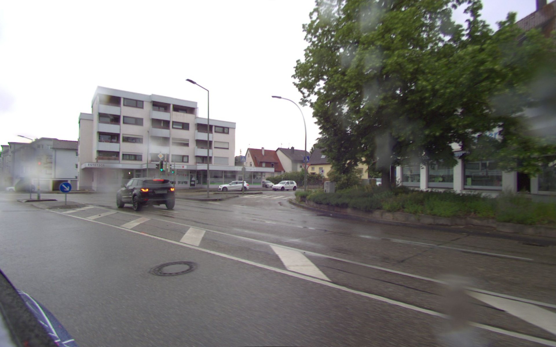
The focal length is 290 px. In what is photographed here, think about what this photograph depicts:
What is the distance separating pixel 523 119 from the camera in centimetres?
929

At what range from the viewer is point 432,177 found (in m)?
24.2

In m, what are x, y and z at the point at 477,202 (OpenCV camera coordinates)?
(7.52, 1.10, 10.68)

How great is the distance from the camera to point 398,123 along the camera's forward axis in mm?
12064

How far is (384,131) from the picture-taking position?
1248 cm

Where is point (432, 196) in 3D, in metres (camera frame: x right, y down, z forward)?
(6.69, 1.00, 12.20)

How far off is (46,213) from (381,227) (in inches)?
599

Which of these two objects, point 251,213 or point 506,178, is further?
point 506,178

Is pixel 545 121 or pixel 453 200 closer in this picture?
pixel 453 200

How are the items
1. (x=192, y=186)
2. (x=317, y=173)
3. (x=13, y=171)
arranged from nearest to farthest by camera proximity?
(x=192, y=186) < (x=317, y=173) < (x=13, y=171)

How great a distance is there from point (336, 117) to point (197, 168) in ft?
116

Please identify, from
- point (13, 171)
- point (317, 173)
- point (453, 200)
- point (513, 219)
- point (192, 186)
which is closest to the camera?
point (513, 219)

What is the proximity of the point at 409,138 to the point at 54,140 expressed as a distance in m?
88.9

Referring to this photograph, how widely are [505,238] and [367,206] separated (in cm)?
486

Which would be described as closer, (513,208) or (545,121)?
(513,208)

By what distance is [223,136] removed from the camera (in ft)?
174

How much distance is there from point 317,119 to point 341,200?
410 cm

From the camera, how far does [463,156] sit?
1133cm

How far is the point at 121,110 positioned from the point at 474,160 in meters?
47.3

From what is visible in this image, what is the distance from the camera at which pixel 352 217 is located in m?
12.4

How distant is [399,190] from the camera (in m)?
16.0

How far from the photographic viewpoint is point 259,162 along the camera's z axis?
7627cm

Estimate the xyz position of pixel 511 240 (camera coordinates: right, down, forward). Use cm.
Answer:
(655, 182, 795)
